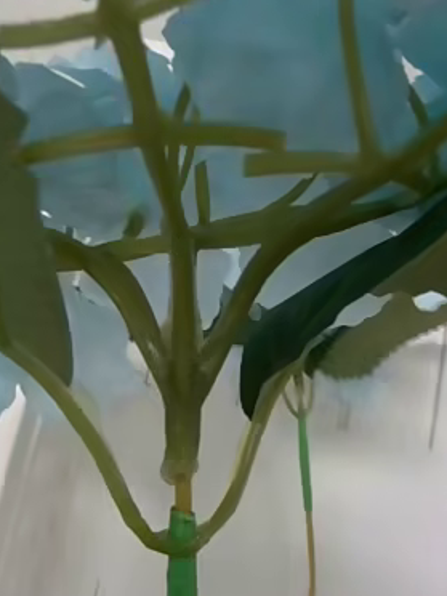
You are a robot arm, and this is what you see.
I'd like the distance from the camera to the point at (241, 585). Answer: 32.0 centimeters
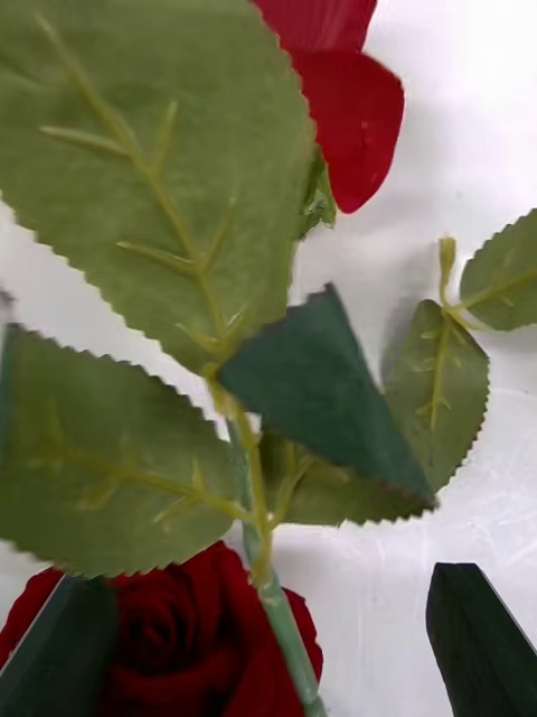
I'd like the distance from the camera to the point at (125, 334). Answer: 13.3 centimeters
